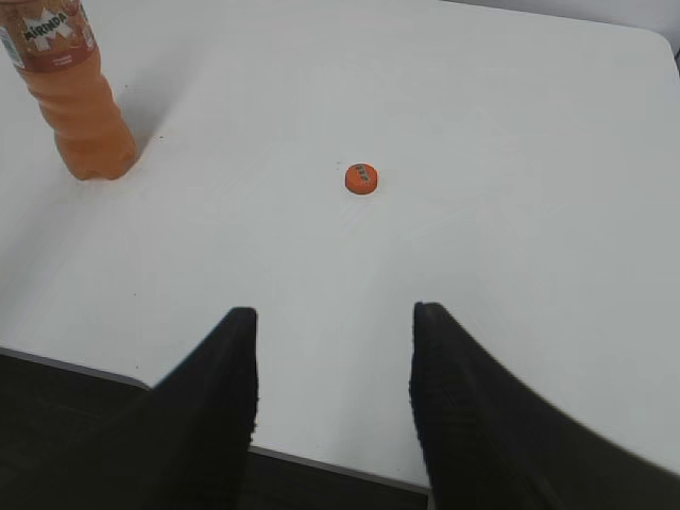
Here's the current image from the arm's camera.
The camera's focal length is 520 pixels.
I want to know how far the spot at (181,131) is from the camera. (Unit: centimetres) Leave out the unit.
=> 51.3
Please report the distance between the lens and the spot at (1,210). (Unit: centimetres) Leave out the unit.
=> 44.5
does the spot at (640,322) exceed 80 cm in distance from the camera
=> Nope
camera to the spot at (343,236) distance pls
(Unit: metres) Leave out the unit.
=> 0.438
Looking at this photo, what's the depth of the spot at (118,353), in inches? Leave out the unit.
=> 14.6
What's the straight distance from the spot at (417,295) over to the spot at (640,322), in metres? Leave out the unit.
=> 0.167
